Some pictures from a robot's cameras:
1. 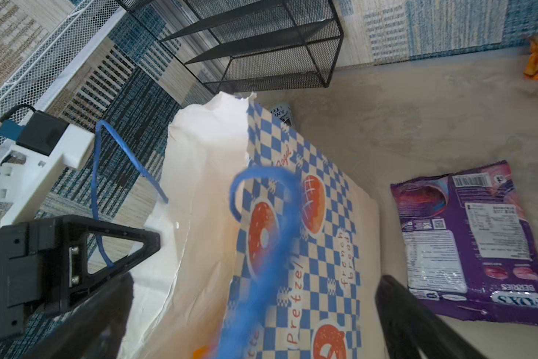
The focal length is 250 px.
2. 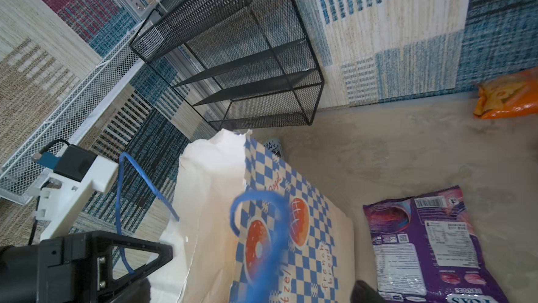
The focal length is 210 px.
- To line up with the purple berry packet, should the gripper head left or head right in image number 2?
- Right
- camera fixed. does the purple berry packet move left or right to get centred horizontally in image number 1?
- Left
